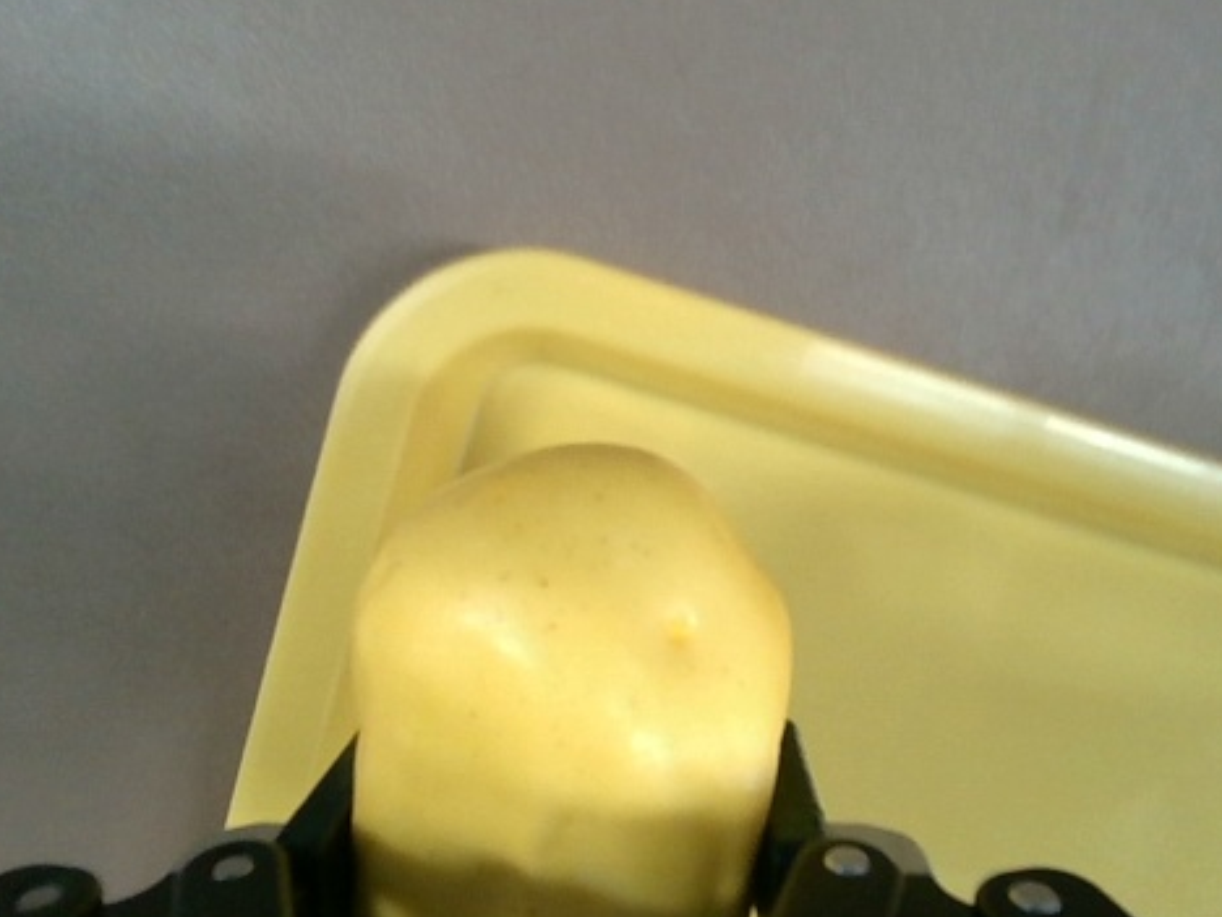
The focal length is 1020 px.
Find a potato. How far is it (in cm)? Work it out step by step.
Pixel: (570, 633)
Endpoints: (359, 747), (776, 747)
Apparent span = 776 - 359 = 417 px
Physical span: about 5.7 cm
Depth = focal length * physical span / apparent span = 1020 * 5.7 / 417 = 13.9 cm
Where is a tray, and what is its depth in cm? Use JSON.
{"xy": [1163, 672], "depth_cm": 23.0}
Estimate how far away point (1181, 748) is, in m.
0.234
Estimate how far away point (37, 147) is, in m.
0.210
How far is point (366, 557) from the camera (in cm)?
20.7
